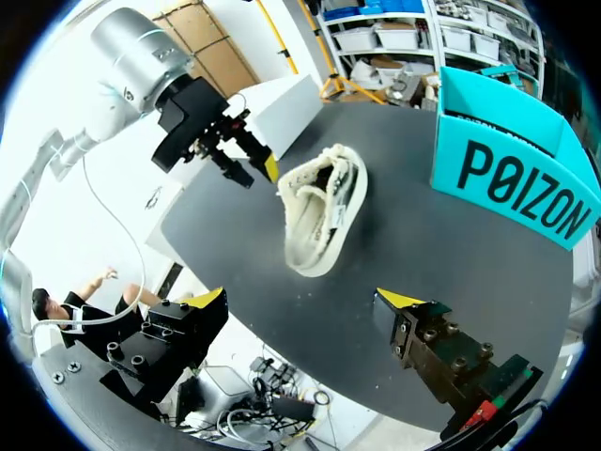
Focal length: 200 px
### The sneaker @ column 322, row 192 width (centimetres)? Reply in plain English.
The real width of the sneaker @ column 322, row 192 is roughly 12.6 centimetres.

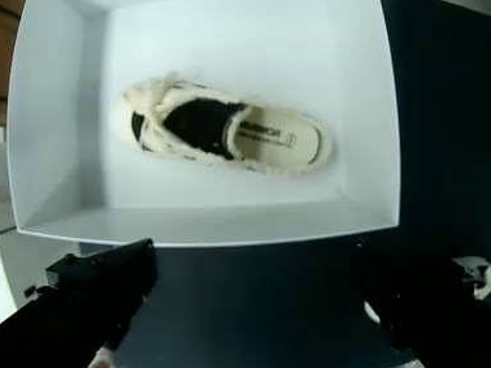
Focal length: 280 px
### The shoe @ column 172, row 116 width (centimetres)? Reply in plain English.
The real width of the shoe @ column 172, row 116 is roughly 7.7 centimetres.

